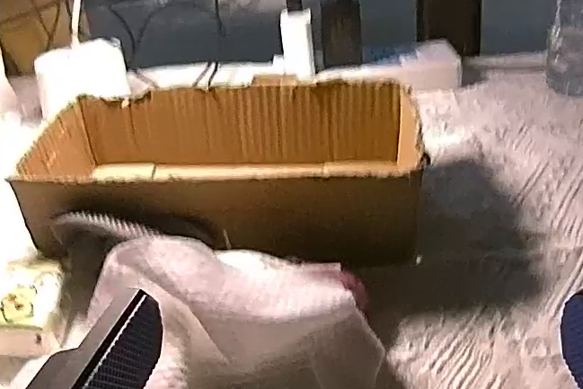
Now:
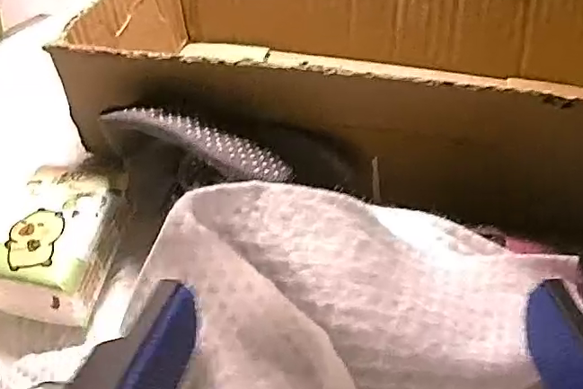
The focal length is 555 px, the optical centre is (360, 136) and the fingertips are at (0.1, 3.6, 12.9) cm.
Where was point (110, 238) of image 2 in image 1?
[65, 299]
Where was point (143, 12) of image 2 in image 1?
[63, 148]
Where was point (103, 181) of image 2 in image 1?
[56, 263]
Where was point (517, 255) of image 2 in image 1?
[303, 269]
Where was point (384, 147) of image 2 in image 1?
[229, 221]
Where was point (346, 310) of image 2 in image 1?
[194, 292]
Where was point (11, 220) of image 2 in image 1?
[0, 296]
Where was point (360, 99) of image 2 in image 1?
[206, 192]
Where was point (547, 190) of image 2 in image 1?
[337, 234]
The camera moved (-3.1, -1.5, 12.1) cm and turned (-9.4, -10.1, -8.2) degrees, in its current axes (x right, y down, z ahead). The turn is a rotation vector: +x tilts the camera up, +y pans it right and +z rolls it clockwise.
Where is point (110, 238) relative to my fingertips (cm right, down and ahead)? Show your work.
Same point in image 1: (65, 299)
Lens distortion: too large to triangulate
Depth by eye ≈ 19.3 cm
Right of the camera ≈ -9.5 cm
Down from the camera ≈ 3.9 cm
Offset = (right, down, depth) - fingertips = (-9.5, 3.9, 19.3) - (0.1, 3.6, 12.9) = (-9.6, 0.3, 6.4) cm
Between the fingers? no
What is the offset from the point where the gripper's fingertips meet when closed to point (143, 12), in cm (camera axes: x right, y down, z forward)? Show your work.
Same point in image 1: (63, 148)
Lens distortion: too large to triangulate
Depth by eye ≈ 27.8 cm
Right of the camera ≈ -11.7 cm
Down from the camera ≈ -6.7 cm
Offset = (right, down, depth) - fingertips = (-11.7, -6.7, 27.8) - (0.1, 3.6, 12.9) = (-11.8, -10.3, 14.9) cm
Between the fingers? no
